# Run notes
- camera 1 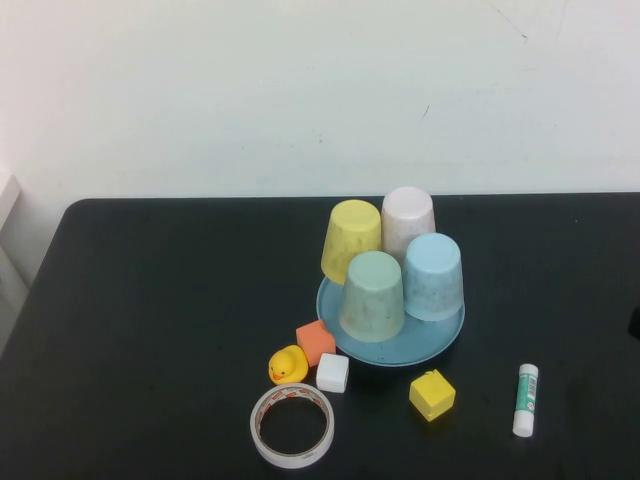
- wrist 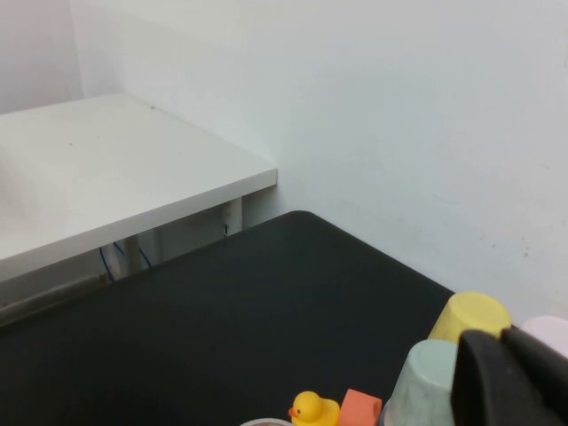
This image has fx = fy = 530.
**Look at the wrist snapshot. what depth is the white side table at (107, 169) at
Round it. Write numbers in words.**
Ninety-three centimetres

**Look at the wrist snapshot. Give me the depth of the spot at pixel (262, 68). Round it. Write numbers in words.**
Eighty-nine centimetres

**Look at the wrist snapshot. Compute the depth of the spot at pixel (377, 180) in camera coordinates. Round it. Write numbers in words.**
Seventy-six centimetres

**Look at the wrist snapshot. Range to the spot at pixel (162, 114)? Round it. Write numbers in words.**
One hundred eighteen centimetres

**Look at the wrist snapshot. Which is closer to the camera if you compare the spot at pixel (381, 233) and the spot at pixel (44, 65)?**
The spot at pixel (381, 233)

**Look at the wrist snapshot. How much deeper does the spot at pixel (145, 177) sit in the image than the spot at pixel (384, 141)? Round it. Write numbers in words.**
Seventeen centimetres

